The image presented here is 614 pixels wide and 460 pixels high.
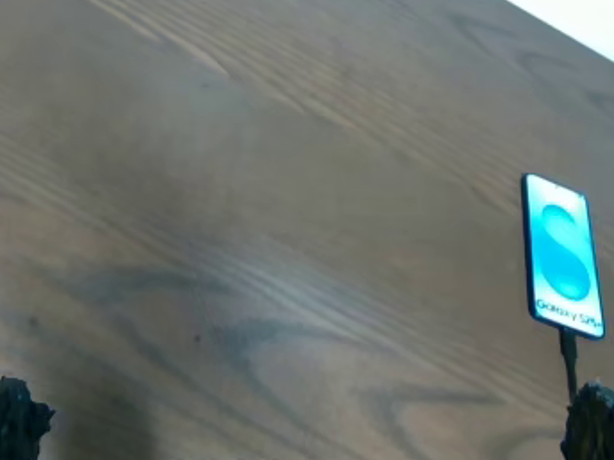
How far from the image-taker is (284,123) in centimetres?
47.8

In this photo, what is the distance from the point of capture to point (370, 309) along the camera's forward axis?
427 millimetres

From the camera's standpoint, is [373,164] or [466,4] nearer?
[373,164]

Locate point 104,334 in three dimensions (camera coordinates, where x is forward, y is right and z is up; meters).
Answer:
(0.345, -0.120, -0.061)

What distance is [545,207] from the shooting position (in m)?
0.547

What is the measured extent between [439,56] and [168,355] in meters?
0.429

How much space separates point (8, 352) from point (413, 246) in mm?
297

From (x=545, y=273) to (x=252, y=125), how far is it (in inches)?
11.13

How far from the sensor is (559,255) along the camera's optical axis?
52.2 centimetres

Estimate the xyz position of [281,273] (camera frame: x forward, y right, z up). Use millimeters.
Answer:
(411, -18, -30)

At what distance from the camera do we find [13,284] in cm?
33.7

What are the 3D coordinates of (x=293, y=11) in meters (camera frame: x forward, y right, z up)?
(0.551, -0.013, 0.211)

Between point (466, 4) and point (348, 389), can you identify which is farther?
point (466, 4)

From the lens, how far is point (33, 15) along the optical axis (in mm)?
429

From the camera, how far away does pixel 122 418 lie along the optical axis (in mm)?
329

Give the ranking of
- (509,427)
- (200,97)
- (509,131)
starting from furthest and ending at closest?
(509,131), (200,97), (509,427)

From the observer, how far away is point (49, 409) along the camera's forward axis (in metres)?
0.315

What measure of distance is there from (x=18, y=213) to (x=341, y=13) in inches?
14.62

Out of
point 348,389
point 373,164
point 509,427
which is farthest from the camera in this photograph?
point 373,164

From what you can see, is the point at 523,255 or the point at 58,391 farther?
the point at 523,255

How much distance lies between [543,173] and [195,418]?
42.3cm

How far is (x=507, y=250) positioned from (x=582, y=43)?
398 mm

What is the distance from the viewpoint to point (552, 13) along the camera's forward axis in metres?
0.724
